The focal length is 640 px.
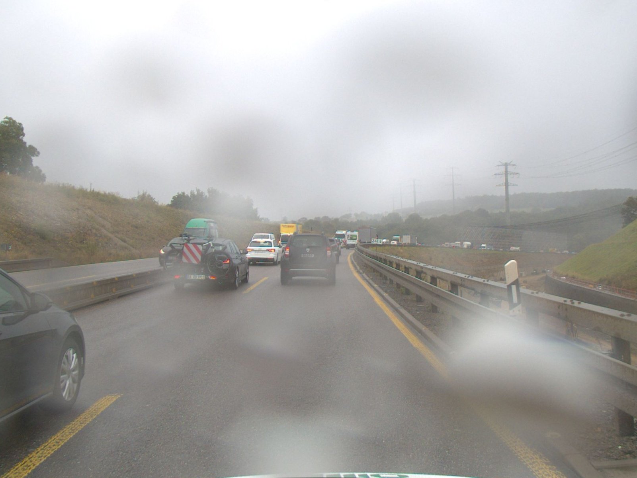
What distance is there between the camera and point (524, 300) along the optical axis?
6657mm

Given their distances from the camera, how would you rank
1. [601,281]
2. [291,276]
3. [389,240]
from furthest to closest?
[389,240] > [291,276] > [601,281]

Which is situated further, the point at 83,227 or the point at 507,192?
the point at 83,227

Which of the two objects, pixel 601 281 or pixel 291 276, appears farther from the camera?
pixel 291 276

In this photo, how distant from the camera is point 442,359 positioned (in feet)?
26.7

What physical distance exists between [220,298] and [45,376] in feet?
38.5

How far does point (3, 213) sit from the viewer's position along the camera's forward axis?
46.4 metres

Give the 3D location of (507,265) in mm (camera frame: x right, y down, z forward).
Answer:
(1970, 258, 6683)

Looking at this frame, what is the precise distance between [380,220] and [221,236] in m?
15.5

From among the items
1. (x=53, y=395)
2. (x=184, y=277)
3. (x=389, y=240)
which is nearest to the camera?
(x=53, y=395)

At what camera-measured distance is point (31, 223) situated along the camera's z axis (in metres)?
46.9

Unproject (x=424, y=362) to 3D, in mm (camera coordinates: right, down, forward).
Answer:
(1316, 1454, 7955)

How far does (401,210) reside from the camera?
103ft

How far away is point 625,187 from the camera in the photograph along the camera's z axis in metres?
6.33

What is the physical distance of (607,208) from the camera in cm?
648

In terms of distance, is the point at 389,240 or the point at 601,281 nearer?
the point at 601,281

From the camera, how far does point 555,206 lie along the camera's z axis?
21.6 ft

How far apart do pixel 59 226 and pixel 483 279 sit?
51261mm

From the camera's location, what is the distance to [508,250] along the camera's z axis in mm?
6716

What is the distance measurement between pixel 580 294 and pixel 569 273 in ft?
0.73

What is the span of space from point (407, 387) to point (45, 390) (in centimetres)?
350

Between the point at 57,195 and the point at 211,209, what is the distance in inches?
2033

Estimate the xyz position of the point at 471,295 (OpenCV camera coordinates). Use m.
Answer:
(1.62, 0.57, 6.78)
